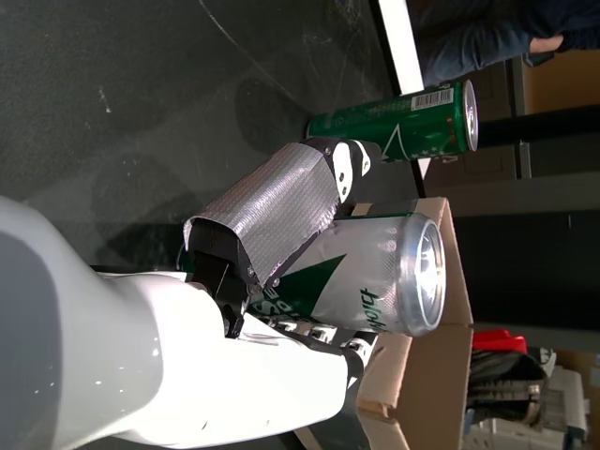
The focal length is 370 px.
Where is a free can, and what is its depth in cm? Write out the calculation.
Position in the image: (394, 123)
Opposite edges: (386, 99), (400, 160)
Size in the image = sqrt((400 - 386)^2 + (160 - 99)^2) = 63 px
Actual size ≈ 4.6 cm
Distance = focal length * actual size / size in the image = 370 * 4.6 / 63 = 27.0 cm
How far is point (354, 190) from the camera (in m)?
0.387
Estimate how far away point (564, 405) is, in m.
2.789
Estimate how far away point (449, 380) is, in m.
0.388
